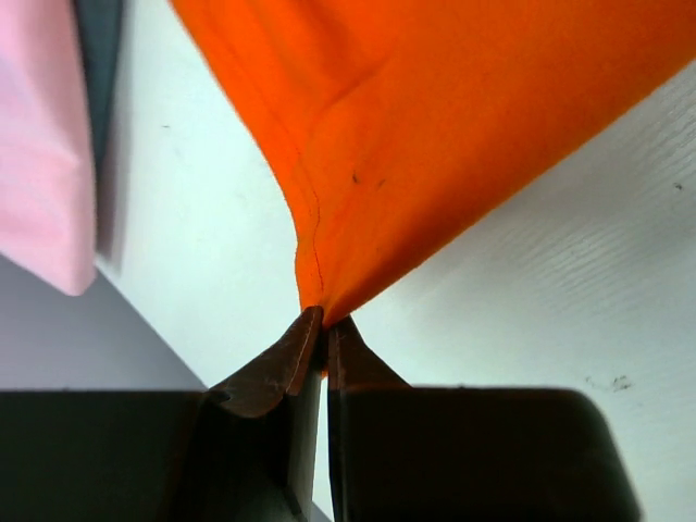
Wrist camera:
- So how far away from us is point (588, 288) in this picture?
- 164mm
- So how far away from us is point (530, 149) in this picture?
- 134mm
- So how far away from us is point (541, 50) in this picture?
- 121mm
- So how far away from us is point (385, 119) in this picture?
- 157mm
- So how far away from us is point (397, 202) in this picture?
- 160mm
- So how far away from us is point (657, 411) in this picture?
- 172mm
